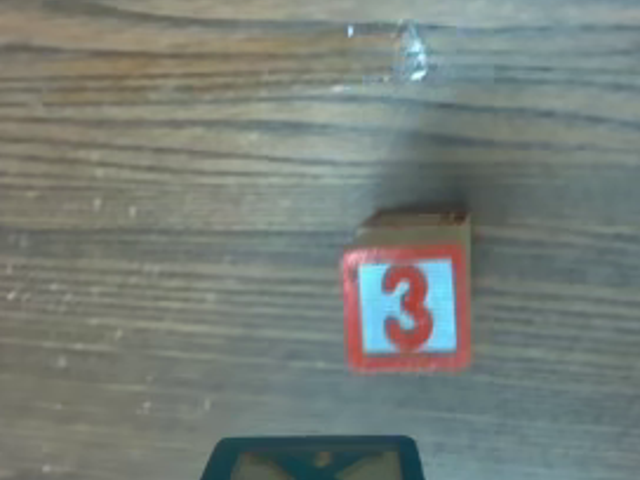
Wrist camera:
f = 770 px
Range to the spot at pixel [321, 358]? Give it in mm. Answer in a sentence.
The depth of the spot at pixel [321, 358] is 250 millimeters.

How far away does the spot at pixel [372, 104] sit from the point where this was shot? Give it in mm. Answer in a sentence.
From the lens, the spot at pixel [372, 104] is about 235 millimeters away.

Along the viewing direction, how far away is the spot at pixel [163, 380]? Give it in mm. Answer in a sentence.
Relative to the camera, the spot at pixel [163, 380] sits at a depth of 263 millimeters.

The spot at pixel [107, 43] — depth? Give it in mm. Answer in a sentence.
Along the camera's viewing axis, the spot at pixel [107, 43] is 250 millimeters out.

